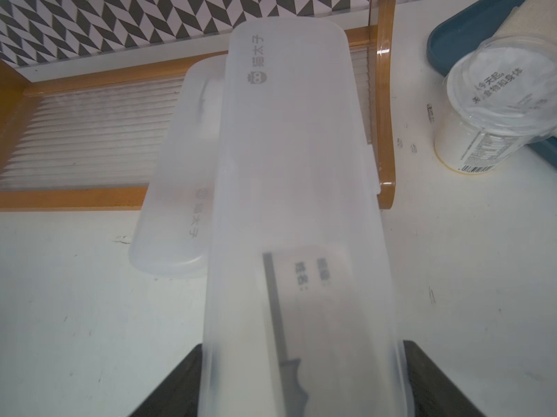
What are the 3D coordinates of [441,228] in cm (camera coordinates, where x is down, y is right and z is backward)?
(1.4, 12.4, -17.5)

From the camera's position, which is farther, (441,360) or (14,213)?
(14,213)

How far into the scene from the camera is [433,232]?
17.5cm

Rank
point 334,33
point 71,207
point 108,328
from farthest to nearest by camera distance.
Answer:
point 71,207 > point 108,328 > point 334,33

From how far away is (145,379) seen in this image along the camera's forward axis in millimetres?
181

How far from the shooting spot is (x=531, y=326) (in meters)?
0.14

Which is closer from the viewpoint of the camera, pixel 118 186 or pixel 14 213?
pixel 118 186

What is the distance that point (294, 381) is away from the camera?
0.07 m

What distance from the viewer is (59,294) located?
228 millimetres

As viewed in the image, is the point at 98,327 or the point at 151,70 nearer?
the point at 98,327

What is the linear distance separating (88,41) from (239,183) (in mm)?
508

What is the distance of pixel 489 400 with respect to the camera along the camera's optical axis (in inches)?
5.31

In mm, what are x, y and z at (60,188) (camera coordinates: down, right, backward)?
(-21, -243, -264)

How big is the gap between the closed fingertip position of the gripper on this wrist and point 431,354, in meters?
0.12

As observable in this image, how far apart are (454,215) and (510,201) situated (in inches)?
1.59

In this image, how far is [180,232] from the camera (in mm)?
176

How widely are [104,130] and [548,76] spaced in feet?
1.29

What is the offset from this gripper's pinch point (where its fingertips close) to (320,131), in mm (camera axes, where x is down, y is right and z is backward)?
(-89, 15, -24)

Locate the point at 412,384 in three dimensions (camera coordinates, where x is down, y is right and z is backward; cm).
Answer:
(5.2, 4.3, -7.3)

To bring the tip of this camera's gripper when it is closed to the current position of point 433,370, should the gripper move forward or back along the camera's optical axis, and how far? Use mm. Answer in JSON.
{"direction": "back", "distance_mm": 24}

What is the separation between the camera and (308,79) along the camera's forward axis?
13.1cm

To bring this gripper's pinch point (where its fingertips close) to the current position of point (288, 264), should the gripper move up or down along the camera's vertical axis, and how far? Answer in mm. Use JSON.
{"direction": "up", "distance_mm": 33}

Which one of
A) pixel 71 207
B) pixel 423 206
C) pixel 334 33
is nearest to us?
pixel 334 33

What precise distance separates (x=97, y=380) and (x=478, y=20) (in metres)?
0.48

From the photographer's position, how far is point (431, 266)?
0.17m

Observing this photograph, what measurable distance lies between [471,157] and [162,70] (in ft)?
1.06
